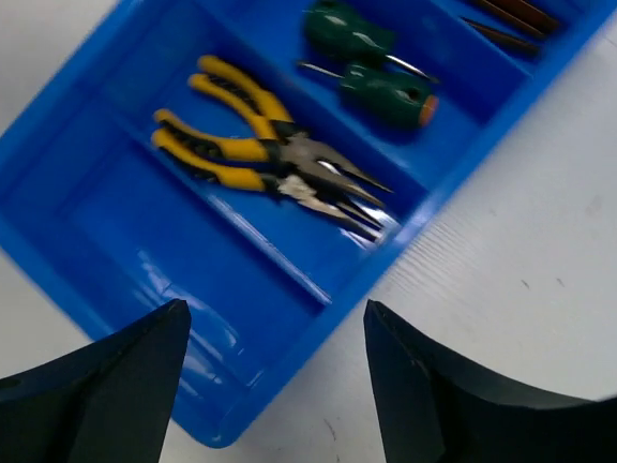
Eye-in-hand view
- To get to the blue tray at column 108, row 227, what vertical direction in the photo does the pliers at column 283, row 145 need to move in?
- down
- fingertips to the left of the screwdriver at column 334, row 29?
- yes
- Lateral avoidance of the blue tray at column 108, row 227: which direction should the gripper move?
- right
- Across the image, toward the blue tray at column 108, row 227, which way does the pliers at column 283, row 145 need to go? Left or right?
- left
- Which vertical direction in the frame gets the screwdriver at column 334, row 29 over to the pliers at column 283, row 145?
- down
